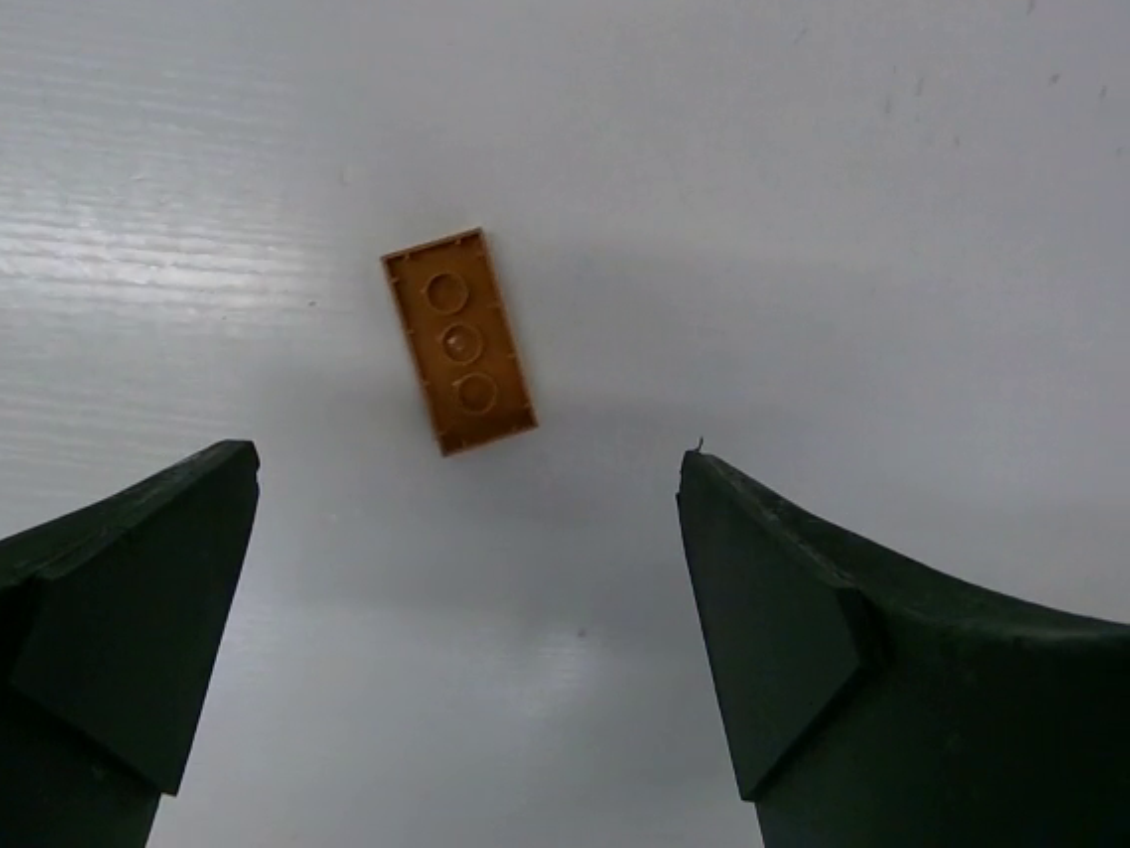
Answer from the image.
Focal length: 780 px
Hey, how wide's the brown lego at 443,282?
Looks like 31 mm.
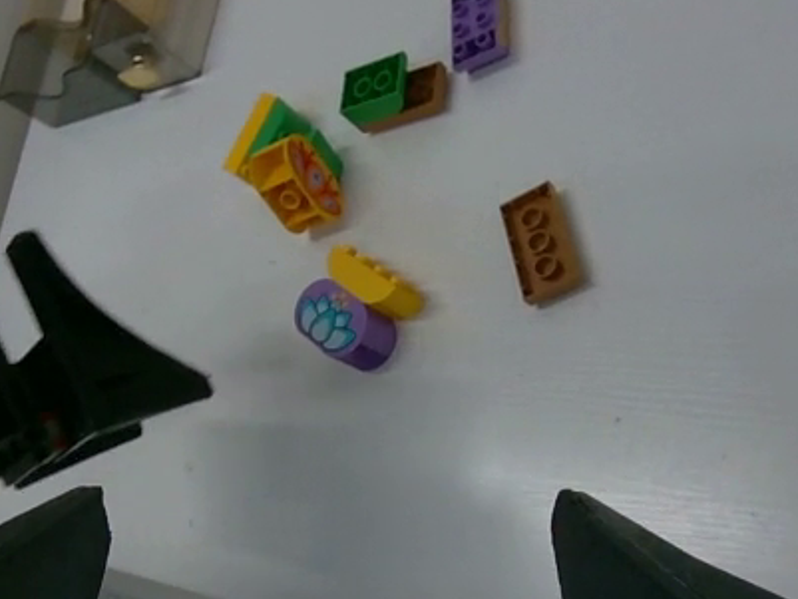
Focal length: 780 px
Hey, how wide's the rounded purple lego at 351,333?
Looks like 36 mm.
